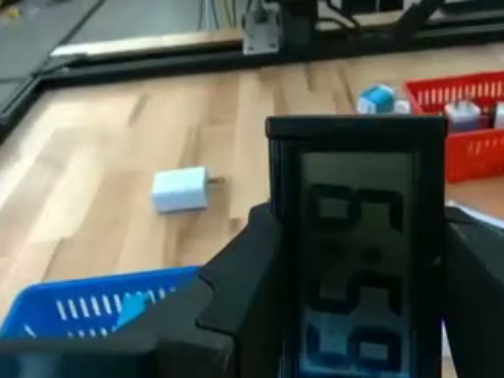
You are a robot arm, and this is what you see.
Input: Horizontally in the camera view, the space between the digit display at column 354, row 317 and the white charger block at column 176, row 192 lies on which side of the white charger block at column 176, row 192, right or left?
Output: right
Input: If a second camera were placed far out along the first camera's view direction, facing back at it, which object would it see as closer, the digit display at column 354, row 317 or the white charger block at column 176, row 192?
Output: the white charger block
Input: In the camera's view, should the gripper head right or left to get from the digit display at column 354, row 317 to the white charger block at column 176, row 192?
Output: left
